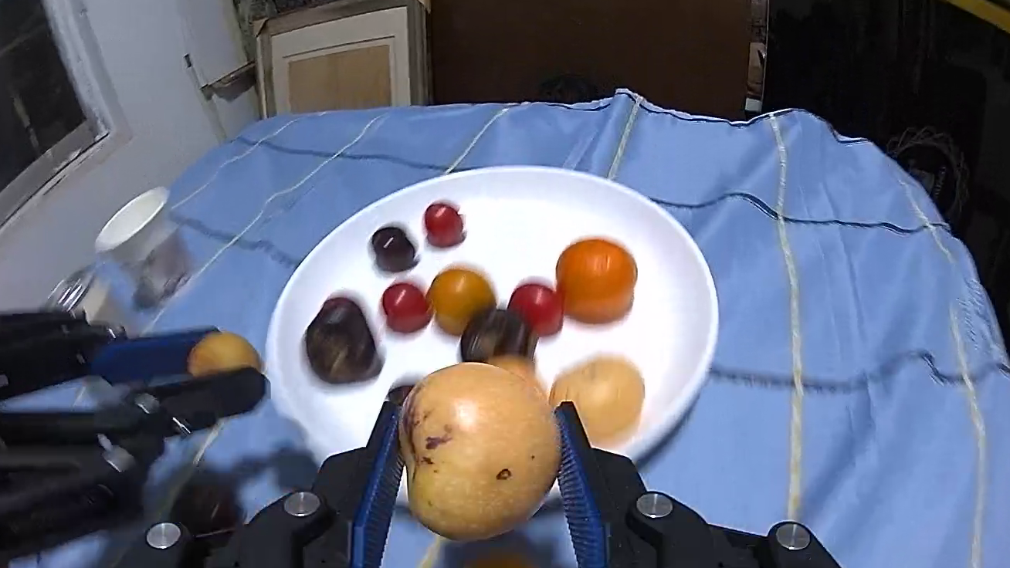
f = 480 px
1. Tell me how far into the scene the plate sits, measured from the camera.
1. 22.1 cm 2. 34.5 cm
2
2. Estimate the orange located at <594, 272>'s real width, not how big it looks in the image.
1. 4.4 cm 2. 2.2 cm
1
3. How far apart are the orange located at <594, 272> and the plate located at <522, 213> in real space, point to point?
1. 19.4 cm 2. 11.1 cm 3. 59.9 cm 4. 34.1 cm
2
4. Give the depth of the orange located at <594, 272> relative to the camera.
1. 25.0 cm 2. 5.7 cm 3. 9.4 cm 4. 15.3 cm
1
